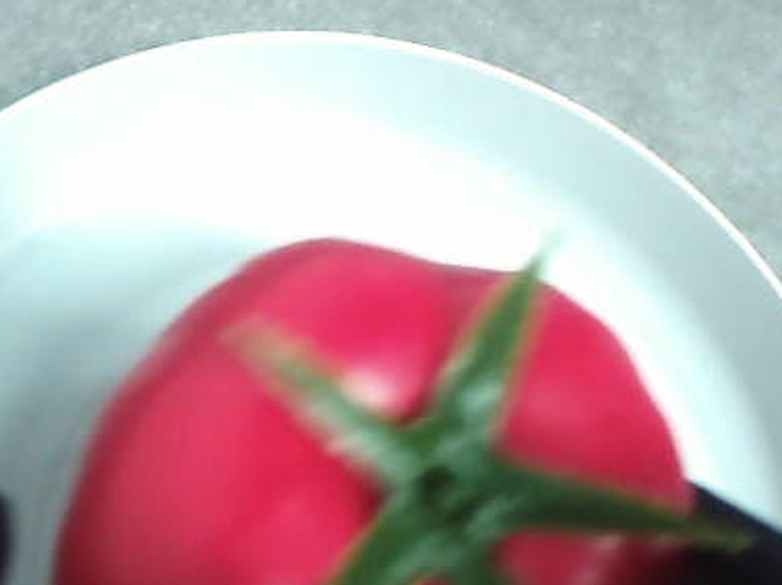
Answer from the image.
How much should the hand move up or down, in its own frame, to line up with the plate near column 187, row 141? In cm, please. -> 3.5 cm up.
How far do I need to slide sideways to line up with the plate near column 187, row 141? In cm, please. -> 3.1 cm left.
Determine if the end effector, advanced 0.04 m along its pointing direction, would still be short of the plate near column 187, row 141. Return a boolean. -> True
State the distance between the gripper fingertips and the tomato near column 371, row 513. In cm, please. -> 3.2 cm.
